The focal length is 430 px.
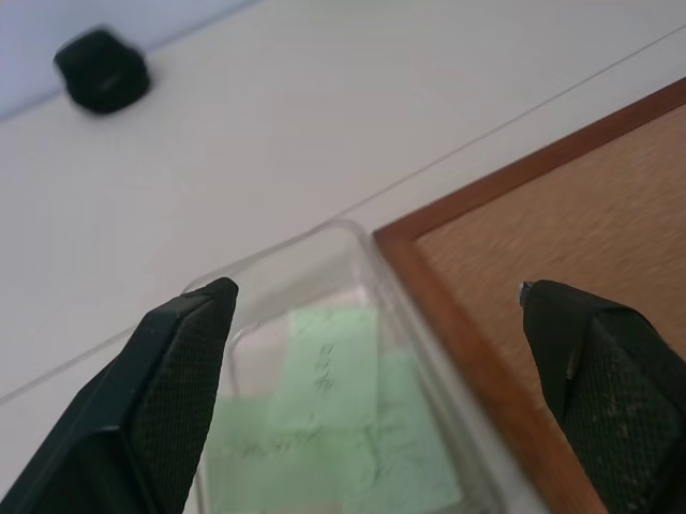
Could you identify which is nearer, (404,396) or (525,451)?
(525,451)

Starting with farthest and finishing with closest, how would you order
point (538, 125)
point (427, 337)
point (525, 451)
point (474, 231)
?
point (538, 125)
point (474, 231)
point (427, 337)
point (525, 451)

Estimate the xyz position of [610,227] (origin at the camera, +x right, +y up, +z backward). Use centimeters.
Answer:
(14.8, 1.9, -23.1)

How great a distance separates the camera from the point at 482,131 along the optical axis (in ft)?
1.020

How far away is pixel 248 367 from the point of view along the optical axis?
235mm

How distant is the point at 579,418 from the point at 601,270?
6.69 inches

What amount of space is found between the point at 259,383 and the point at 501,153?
22.0 centimetres

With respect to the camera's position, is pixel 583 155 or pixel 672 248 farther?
pixel 583 155

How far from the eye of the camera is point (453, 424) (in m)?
0.193

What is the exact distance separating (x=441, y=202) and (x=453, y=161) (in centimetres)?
5.0

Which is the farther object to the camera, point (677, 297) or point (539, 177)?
point (539, 177)

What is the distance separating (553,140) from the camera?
0.289 metres

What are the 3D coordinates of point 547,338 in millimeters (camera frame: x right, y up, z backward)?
(43, -16, -87)

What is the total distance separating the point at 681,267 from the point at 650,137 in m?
0.100

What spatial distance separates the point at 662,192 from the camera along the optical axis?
0.236 metres

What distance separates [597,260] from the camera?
0.726 ft

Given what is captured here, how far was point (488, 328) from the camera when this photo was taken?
21.3cm

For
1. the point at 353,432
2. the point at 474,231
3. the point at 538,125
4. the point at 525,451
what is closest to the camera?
the point at 525,451

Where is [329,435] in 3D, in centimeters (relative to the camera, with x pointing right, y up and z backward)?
(-0.6, -8.2, -19.8)

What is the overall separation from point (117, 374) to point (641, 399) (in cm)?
7.7

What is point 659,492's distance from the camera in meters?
0.061

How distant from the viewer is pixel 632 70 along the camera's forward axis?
31.2 centimetres

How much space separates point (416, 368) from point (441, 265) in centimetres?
6.3
